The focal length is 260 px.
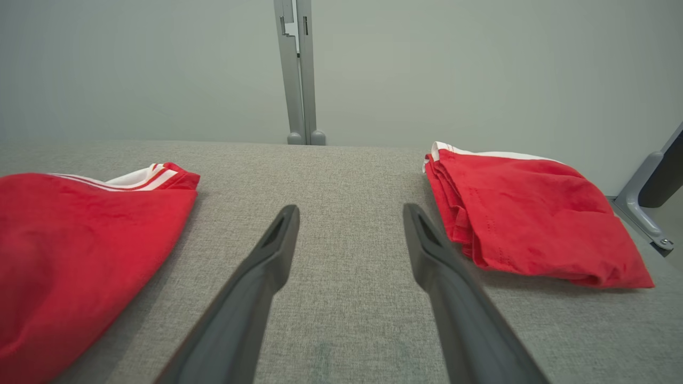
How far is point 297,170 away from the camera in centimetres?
31.0

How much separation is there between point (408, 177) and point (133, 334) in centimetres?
27.1

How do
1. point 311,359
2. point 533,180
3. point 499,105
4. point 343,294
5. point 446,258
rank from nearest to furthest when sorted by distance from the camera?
point 446,258
point 311,359
point 343,294
point 533,180
point 499,105

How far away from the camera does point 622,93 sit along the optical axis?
1.847 ft

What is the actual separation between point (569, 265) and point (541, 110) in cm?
59.5

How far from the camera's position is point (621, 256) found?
176mm

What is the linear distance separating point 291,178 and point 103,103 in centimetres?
70.3

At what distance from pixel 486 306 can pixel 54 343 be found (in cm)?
20.6

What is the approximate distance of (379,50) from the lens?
0.562 meters

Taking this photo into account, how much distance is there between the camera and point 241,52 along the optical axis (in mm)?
572

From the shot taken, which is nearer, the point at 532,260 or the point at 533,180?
the point at 532,260

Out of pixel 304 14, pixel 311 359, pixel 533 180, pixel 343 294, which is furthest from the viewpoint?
pixel 304 14

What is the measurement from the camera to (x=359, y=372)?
5.73 inches

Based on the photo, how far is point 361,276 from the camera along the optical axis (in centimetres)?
19.3

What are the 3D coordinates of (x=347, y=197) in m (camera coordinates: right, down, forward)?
(0.007, 0.007, 0.267)

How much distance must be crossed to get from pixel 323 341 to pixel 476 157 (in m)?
0.210

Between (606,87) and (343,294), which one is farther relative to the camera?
(606,87)

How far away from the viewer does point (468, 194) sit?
0.204 m

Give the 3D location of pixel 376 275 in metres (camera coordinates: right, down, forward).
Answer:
(0.026, 0.063, 0.193)

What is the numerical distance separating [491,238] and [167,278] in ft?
0.754

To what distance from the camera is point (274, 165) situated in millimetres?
321

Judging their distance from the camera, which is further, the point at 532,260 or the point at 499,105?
the point at 499,105

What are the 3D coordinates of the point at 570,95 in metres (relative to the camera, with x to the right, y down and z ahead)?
(0.520, -0.217, 0.578)
